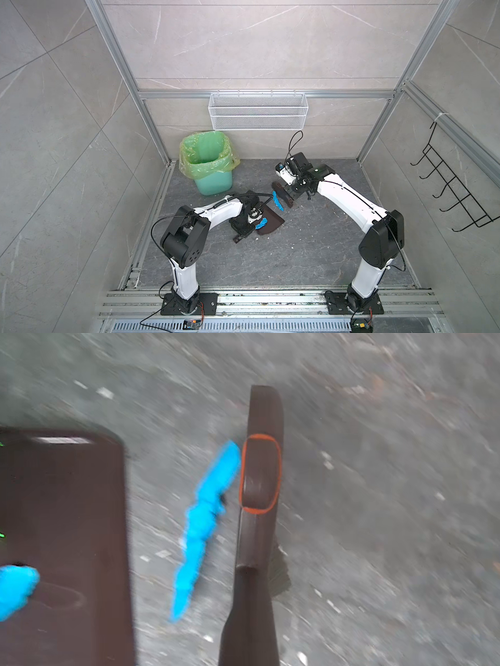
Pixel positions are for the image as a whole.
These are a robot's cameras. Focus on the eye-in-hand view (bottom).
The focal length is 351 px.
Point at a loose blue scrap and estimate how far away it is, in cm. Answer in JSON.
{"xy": [202, 537], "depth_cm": 26.2}
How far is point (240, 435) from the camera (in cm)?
26.7
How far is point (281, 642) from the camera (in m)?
0.28
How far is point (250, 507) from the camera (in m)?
0.16
